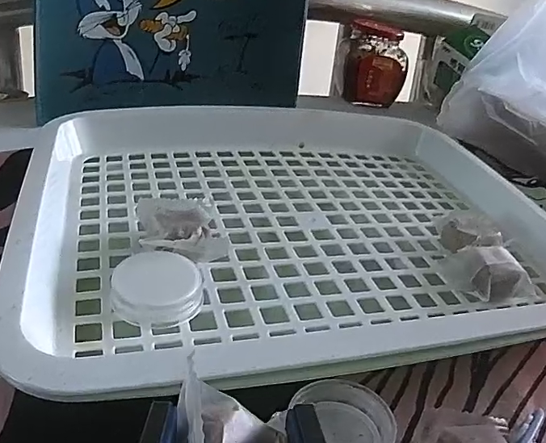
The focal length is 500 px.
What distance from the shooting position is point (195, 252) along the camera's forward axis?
22.4 cm

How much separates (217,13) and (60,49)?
0.15 meters

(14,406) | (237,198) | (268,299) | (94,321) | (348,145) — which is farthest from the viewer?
(348,145)

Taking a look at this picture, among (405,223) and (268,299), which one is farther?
(405,223)

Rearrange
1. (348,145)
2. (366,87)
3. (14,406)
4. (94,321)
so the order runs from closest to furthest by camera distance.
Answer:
(14,406) → (94,321) → (348,145) → (366,87)

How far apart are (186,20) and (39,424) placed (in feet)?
1.25

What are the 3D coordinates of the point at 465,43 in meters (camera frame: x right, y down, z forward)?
(0.239, -0.224, 0.556)

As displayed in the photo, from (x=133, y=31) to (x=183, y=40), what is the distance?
0.156 feet

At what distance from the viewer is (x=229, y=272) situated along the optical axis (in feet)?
0.77

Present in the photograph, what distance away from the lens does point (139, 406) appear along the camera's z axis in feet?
0.56

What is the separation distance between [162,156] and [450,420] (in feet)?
0.83

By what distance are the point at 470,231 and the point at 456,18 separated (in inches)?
18.85

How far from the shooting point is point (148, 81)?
1.452 ft

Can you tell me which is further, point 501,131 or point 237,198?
point 501,131

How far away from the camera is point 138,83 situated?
1.443 ft

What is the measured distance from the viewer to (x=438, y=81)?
0.61 m

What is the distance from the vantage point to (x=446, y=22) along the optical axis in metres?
0.62

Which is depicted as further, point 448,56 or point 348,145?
point 448,56

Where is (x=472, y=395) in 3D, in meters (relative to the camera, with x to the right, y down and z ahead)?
(0.091, 0.074, 0.199)

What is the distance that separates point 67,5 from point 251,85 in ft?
0.63

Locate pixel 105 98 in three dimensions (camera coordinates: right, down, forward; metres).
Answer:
(-0.151, -0.118, 0.432)

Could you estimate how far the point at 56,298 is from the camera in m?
0.20

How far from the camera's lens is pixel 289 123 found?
38.1 cm
